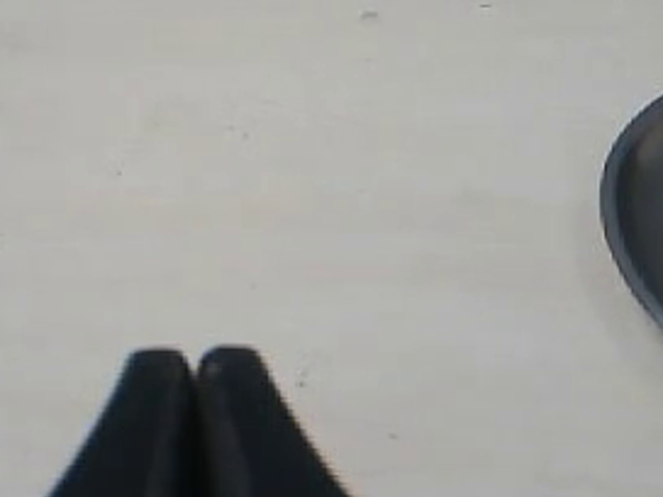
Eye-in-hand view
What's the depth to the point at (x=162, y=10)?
Close to 515 millimetres.
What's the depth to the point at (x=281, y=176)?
Close to 427 millimetres.
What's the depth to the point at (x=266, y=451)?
Close to 96 millimetres.
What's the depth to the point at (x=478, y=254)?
Close to 396 millimetres.
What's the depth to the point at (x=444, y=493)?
Close to 329 millimetres.
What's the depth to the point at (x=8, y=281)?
Close to 387 millimetres.
